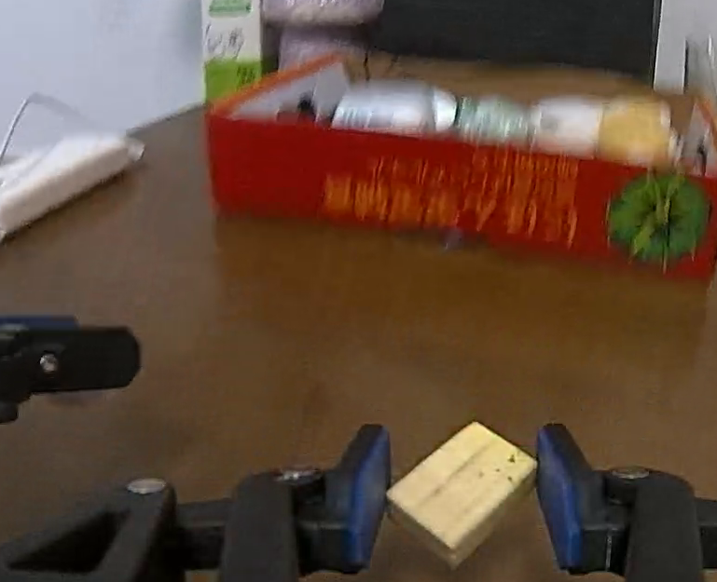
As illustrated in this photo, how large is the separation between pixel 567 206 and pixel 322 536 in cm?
30.9

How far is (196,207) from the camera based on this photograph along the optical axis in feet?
1.542

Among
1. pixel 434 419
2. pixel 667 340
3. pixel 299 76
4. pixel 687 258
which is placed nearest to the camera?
pixel 434 419

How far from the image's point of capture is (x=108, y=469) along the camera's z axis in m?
0.246

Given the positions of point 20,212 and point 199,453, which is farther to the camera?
point 20,212

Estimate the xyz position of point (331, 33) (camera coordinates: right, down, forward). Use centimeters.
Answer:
(-3.2, -25.1, 64.8)

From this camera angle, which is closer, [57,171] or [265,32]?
[57,171]

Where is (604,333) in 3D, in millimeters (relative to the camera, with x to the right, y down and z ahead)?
(117, 21, 318)

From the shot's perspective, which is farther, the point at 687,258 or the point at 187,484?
the point at 687,258

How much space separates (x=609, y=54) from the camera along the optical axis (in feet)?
1.747

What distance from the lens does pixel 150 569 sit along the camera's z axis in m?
0.076

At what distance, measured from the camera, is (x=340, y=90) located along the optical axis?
1.952ft

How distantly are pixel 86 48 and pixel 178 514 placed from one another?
3.326 ft

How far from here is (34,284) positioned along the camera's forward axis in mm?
378

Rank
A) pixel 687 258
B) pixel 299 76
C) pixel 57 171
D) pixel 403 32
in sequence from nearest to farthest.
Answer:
pixel 687 258 < pixel 57 171 < pixel 299 76 < pixel 403 32

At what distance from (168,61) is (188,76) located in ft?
0.136

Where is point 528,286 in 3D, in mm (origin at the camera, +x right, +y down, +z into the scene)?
(90, -2, 361)

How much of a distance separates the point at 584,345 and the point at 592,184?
95mm

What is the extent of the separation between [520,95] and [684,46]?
160 millimetres

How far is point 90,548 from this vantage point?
0.271 feet

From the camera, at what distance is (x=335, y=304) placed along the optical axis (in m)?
0.348

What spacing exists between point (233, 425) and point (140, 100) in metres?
0.782

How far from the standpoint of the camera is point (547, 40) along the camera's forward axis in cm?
55.4
